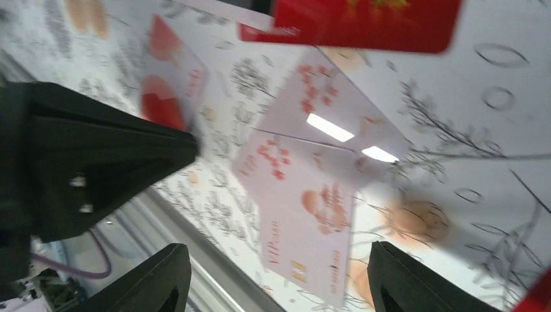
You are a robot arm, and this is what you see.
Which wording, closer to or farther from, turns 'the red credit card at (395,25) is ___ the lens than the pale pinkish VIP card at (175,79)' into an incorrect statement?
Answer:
Farther from
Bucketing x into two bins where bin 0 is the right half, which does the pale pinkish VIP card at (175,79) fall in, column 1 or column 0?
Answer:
Column 1
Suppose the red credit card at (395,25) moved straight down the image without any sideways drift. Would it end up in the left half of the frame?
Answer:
No
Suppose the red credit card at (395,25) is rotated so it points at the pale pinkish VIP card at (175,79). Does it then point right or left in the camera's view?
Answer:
Left
